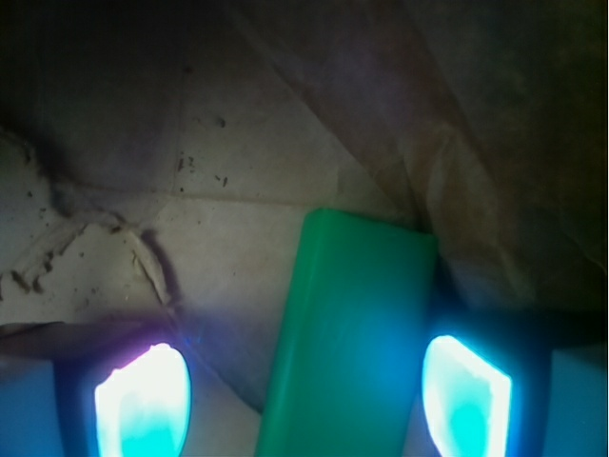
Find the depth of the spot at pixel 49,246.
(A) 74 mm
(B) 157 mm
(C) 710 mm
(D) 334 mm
(A) 74 mm
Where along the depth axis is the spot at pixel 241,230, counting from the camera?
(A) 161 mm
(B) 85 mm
(B) 85 mm
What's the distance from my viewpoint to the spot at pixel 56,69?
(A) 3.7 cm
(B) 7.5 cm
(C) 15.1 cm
(B) 7.5 cm
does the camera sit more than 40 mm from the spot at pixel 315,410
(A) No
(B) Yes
(B) Yes
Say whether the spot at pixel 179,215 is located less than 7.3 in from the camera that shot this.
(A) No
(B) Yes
(B) Yes
